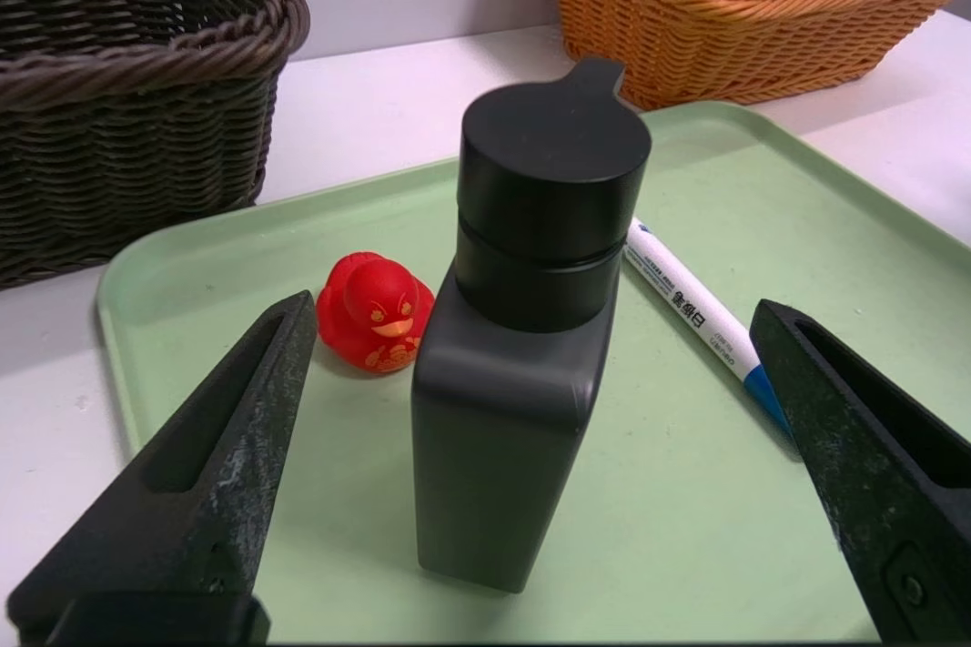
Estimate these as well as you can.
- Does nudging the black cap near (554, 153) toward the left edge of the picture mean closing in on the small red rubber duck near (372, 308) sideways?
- yes
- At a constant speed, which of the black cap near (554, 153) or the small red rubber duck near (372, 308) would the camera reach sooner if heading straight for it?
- the black cap
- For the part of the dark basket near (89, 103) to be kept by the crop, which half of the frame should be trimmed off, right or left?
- right
